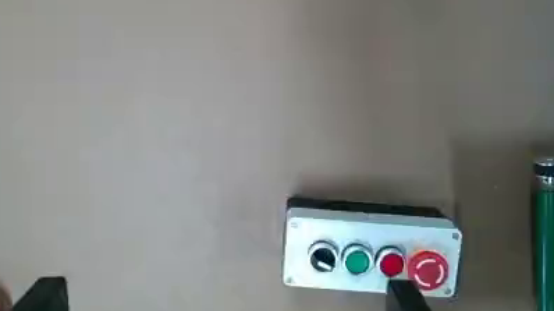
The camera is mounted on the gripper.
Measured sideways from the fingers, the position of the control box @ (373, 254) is 11.3cm to the right.
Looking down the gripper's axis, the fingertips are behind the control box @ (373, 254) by 35.6cm.
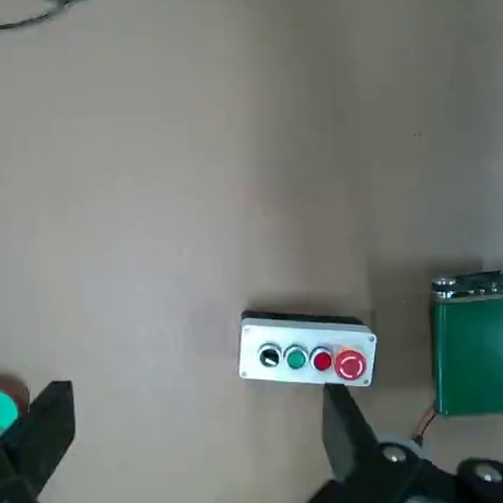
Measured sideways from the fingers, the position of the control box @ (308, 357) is 10.9cm to the right.
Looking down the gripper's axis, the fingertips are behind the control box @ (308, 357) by 36.6cm.
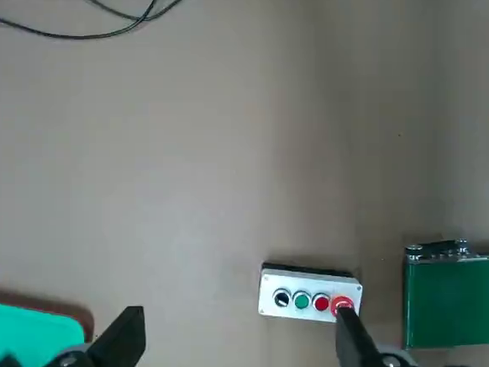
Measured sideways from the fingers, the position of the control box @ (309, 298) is 8.3cm to the right.
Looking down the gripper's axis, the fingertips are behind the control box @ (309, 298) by 36.7cm.
